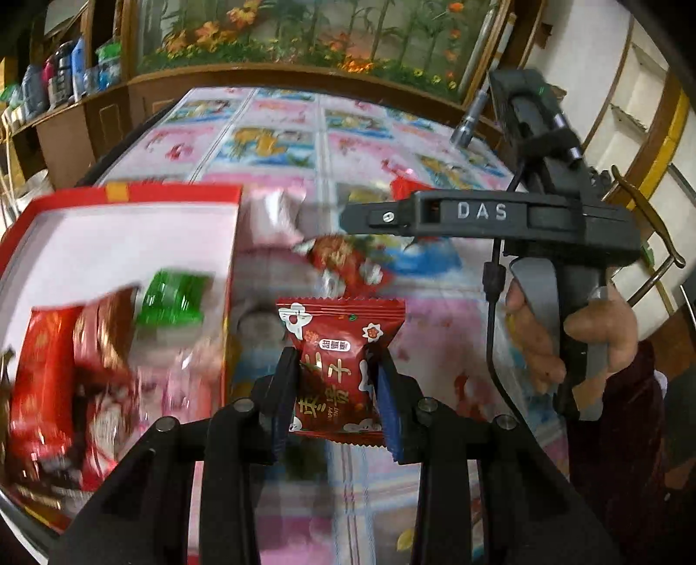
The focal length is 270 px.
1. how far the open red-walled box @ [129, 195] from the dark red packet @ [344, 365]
230mm.
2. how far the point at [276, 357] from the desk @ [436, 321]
121mm.
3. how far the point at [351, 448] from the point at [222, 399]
75mm.
